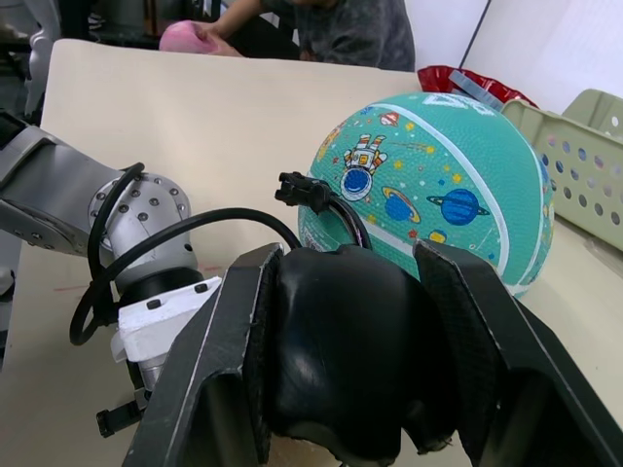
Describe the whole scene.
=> A black gripper is in the foreground over a pale surface, with a teal ball decorated with planets and an astronaut just beyond it. A silver and grey robot arm with a black cable is on the left, and a pale green plastic basket with holes is on the right. Part of a person in a dark grey top can be seen in the background.
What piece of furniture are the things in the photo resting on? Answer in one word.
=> Table
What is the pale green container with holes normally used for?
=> It is normally used for holding or storing things.
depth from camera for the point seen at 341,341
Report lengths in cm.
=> 6.8 centimetres
